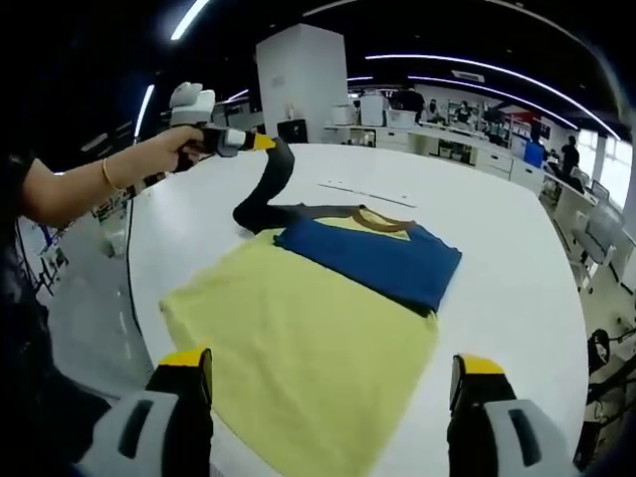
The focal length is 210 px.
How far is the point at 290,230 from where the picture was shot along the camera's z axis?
0.396m

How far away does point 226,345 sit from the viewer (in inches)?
8.60

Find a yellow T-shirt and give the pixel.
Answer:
[297, 339]

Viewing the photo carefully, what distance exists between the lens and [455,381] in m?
0.069

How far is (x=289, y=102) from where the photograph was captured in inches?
93.76

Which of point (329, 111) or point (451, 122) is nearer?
point (329, 111)

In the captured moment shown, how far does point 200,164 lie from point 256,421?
5.794ft

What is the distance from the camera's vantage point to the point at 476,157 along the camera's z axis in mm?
1528

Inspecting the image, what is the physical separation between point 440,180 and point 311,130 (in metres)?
2.322

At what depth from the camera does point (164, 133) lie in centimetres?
19.9

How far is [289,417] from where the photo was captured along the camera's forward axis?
0.146m

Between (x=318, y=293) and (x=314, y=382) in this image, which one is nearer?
(x=314, y=382)

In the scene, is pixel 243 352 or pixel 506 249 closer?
pixel 243 352

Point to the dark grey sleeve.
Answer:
[259, 194]

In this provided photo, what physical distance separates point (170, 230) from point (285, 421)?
0.583 m

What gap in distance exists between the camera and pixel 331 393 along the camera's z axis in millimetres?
165

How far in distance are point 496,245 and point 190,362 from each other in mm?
486

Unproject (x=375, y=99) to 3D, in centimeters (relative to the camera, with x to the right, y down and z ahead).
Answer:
(59.9, -153.5, 190.2)

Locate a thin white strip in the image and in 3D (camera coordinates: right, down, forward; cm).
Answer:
[363, 194], at (11.6, -11.6, 53.4)

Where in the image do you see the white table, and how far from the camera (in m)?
(498, 229), 0.358 m

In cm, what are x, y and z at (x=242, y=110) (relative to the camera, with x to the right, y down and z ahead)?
(-206.4, -351.0, 476.6)
